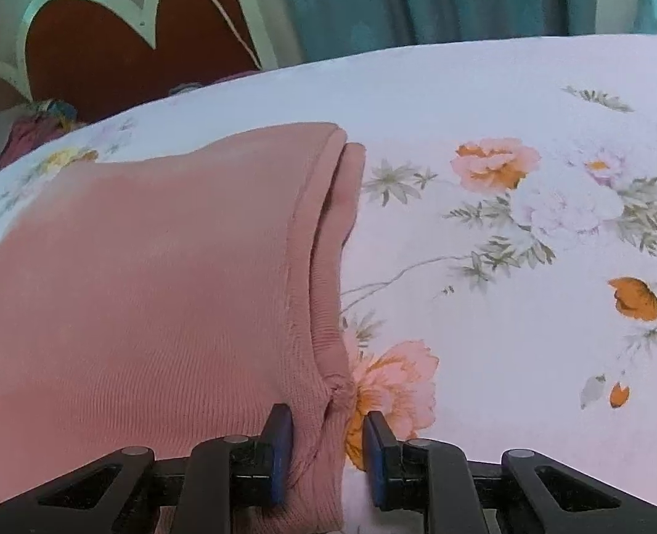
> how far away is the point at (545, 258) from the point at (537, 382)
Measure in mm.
61 millimeters
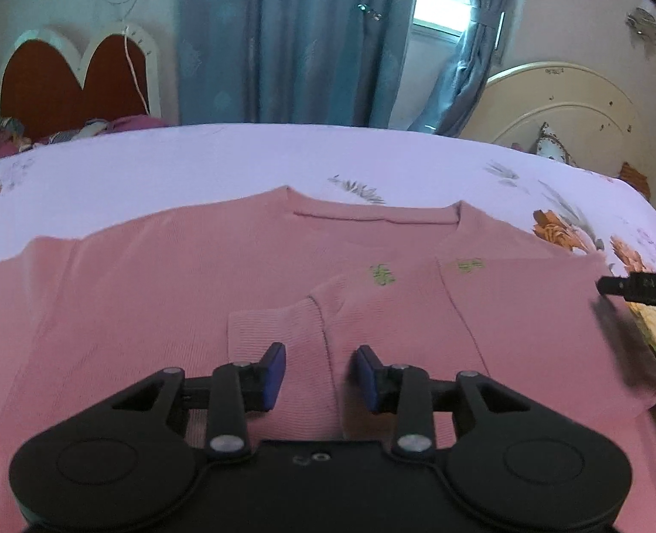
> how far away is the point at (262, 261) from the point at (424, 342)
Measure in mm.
116 millimeters
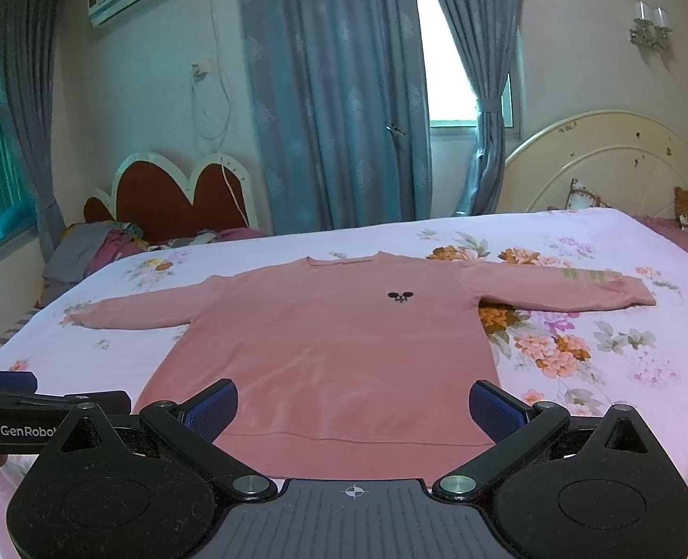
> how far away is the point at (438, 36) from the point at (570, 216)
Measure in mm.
1116 millimeters
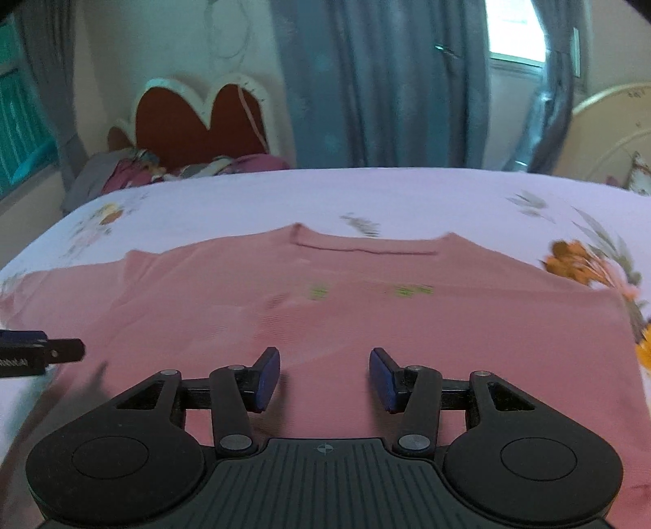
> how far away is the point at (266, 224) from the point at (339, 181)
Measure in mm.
141 millimeters
